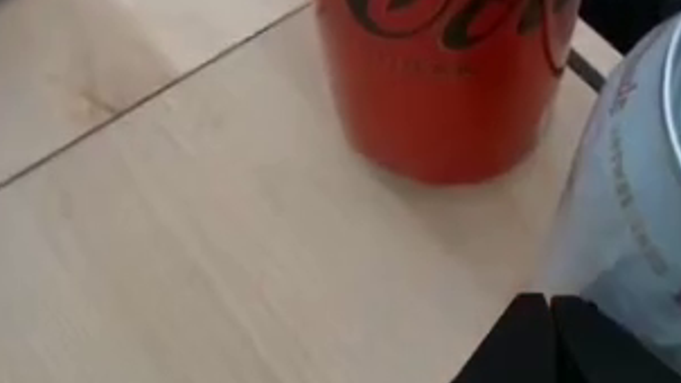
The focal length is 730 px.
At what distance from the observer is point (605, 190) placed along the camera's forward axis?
0.099m

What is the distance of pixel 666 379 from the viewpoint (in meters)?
0.071

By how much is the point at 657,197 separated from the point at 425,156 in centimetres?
11.0

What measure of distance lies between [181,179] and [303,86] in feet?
0.151

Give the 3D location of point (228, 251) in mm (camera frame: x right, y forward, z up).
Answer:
(-30, 212, -17)

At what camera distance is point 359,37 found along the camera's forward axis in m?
0.160

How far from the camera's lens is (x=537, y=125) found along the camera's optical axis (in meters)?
0.200

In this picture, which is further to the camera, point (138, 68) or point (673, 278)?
point (138, 68)

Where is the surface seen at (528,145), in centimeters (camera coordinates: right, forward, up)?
(5.4, 20.6, 1.3)

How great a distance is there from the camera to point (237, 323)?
20.2cm

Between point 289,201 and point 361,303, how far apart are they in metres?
0.037

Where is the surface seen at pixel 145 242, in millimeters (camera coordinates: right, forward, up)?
(-52, 215, -14)

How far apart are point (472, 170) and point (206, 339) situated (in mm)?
84

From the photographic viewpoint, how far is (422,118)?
0.179 metres

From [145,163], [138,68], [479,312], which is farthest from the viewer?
[138,68]

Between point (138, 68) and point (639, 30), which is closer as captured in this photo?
point (138, 68)

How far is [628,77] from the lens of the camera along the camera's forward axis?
0.100m

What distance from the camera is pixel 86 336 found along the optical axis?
20.5 centimetres

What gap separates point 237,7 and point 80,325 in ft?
0.504

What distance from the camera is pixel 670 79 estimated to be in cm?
8.9

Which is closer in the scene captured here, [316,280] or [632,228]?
[632,228]

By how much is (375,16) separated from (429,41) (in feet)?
0.039

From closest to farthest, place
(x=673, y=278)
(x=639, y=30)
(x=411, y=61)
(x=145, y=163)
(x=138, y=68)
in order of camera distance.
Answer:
(x=673, y=278), (x=411, y=61), (x=145, y=163), (x=138, y=68), (x=639, y=30)
